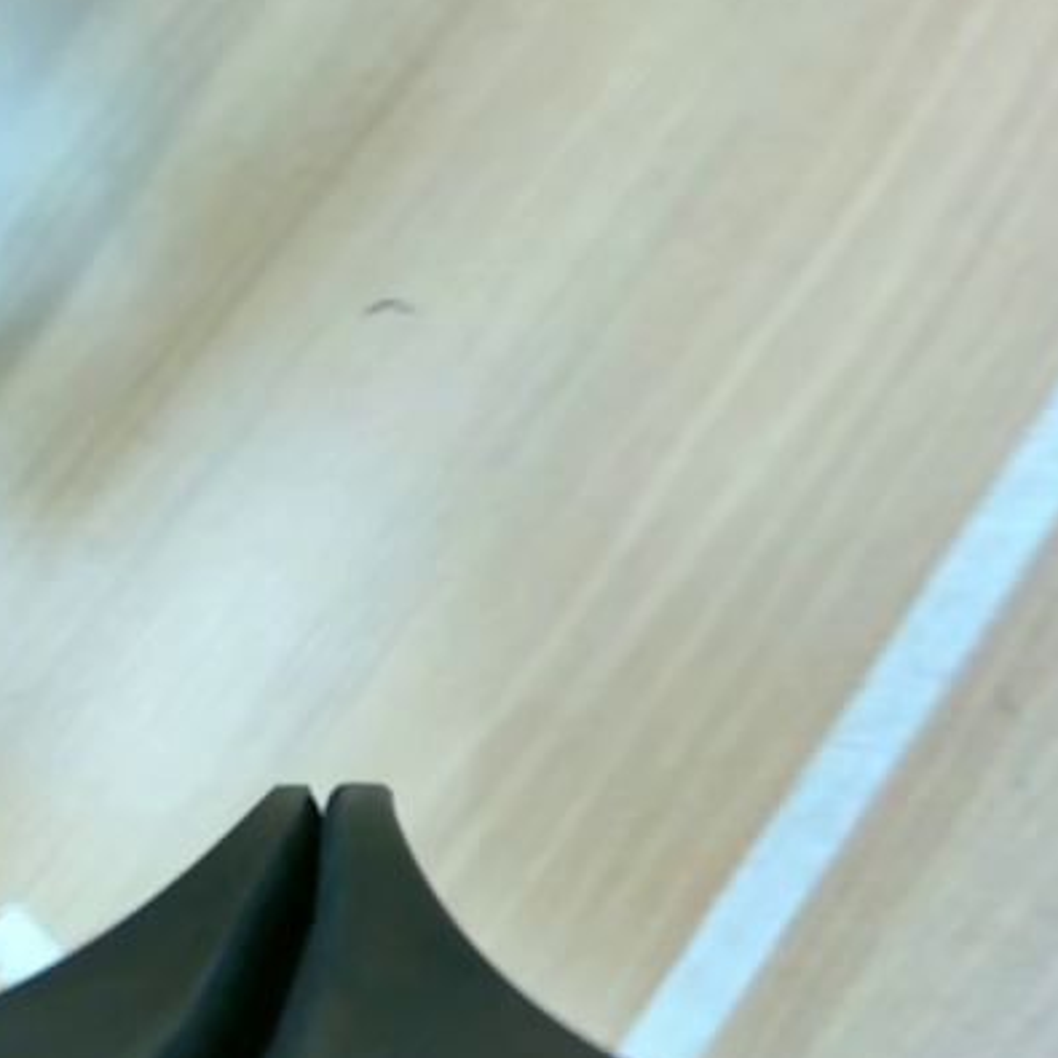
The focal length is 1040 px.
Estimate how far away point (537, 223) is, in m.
0.224
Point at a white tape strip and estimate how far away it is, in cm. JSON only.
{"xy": [976, 579], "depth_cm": 18.9}
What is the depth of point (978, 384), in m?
0.196
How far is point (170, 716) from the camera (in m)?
0.215
